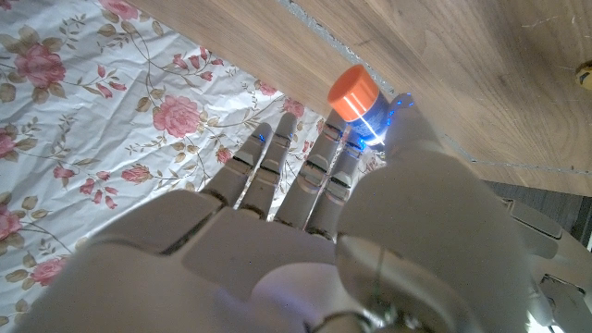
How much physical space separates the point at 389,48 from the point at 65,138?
0.52 metres

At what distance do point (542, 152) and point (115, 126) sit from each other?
2.541ft

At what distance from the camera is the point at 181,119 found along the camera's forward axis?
42.6cm

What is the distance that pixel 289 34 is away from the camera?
0.29m

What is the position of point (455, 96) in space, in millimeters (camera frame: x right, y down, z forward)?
(227, -103, 301)

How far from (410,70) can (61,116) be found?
1.802ft

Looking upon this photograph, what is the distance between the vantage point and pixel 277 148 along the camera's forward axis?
0.13m

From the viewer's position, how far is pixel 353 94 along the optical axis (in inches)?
4.31

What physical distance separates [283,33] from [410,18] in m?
0.16

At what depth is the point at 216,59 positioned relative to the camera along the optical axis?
0.44 meters

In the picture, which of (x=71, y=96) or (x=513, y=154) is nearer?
(x=71, y=96)

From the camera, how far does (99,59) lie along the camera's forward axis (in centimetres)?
35.5

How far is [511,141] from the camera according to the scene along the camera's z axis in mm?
373

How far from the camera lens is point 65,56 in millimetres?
336

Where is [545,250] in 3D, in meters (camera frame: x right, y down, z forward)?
(0.243, 0.070, 0.205)

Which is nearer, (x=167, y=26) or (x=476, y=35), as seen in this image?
(x=476, y=35)

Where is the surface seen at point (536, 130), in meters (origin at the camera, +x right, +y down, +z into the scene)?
(0.362, -0.060, 0.316)

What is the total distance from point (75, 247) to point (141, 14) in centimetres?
40.2

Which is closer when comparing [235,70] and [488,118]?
[488,118]

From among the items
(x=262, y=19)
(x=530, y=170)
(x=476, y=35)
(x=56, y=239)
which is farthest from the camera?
(x=530, y=170)

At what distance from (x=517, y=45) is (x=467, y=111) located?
14.8 centimetres

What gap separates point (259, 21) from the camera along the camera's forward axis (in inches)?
11.17

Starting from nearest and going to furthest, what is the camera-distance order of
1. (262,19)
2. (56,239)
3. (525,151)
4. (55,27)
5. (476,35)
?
1. (476,35)
2. (262,19)
3. (55,27)
4. (56,239)
5. (525,151)
